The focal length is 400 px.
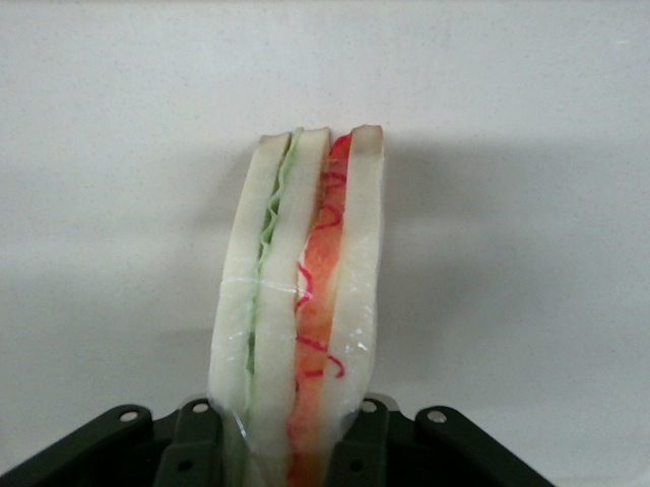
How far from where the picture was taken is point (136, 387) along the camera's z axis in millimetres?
192

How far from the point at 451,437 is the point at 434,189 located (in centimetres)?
9.7

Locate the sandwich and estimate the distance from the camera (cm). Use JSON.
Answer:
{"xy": [301, 303], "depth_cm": 10.6}

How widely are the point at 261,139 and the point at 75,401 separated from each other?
16.0 centimetres

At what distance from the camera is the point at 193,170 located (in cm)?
15.9

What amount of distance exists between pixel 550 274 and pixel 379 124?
0.10 meters

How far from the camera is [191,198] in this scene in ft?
0.53

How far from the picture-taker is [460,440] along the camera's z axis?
100 millimetres

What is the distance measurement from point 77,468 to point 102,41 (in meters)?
0.14

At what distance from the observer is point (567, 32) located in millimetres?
145

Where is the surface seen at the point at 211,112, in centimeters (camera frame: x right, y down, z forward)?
(-4.5, -5.3, 15.2)

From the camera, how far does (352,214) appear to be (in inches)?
4.61

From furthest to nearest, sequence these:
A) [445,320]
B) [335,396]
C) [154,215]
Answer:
1. [445,320]
2. [154,215]
3. [335,396]

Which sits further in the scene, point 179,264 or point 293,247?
point 179,264

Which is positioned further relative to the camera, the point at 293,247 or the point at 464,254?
the point at 464,254

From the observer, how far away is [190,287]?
0.18m

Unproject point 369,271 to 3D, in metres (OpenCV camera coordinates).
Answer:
(0.012, 0.006, 0.110)

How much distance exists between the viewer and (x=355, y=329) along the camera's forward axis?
10.4cm
